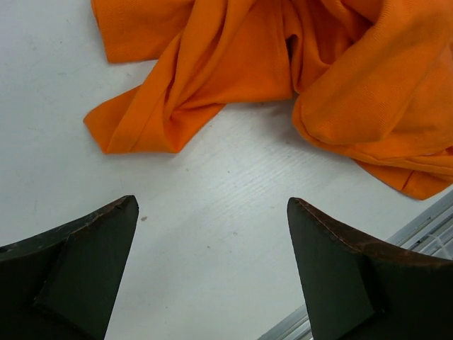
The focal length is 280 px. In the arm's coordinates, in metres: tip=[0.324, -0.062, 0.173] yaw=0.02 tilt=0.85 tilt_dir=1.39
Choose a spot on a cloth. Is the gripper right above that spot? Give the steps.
Cloth: at (367, 64)
Going straight down, the gripper lands at: (185, 179)
Gap right in the picture ≈ 0.132 m
Gap up in the picture ≈ 0.097 m
Picture right, in the arm's axes = (cos(yaw), sin(yaw)) = (cos(0.02), sin(0.02)) = (1.000, 0.020)
Picture up, in the arm's axes = (-sin(yaw), cos(yaw)) = (-0.020, 1.000)
Move = gap right * picture right + gap up * picture up = 0.132 * (1.000, 0.020) + 0.097 * (-0.020, 1.000) = (0.130, 0.100) m
Target = tip + move = (0.324, -0.062) + (0.130, 0.100) = (0.454, 0.038) m
Distance to move = sqrt(0.130^2 + 0.100^2) = 0.164 m
Lined up (within 0.02 m)? 0.164 >= 0.02, so no
